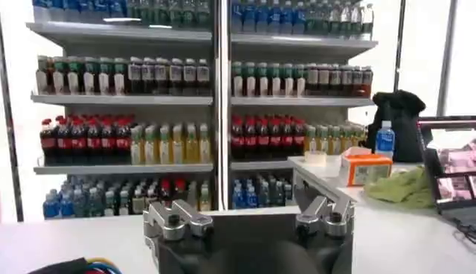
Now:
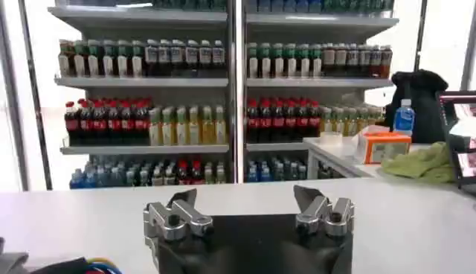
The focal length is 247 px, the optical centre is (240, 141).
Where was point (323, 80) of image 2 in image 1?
[307, 98]
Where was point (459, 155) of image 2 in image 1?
[439, 179]
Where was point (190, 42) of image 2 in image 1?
[175, 60]
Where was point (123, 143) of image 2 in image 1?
[103, 162]
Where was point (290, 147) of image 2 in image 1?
[275, 165]
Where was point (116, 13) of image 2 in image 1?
[98, 30]
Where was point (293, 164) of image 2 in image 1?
[278, 183]
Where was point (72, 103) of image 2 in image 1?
[49, 121]
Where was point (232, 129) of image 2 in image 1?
[216, 147]
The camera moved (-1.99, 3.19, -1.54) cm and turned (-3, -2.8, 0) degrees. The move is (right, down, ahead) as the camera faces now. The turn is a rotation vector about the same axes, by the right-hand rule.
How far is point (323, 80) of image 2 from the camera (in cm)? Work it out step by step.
In image 1: (307, 98)
Lens distortion: small
Corrected for the turn = (307, 98) rotated by (3, 2.8, 0) degrees = (321, 84)
Disparity in y = 84 - 80 = 4 px, too small to triangulate
Depth ≈ 136.8 cm
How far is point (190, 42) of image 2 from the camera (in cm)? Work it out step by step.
In image 1: (175, 60)
Lens distortion: small
Corrected for the turn = (175, 60) rotated by (3, 2.8, 0) degrees = (187, 46)
Disparity in y = 46 - 42 = 4 px, too small to triangulate
Depth ≈ 132.4 cm
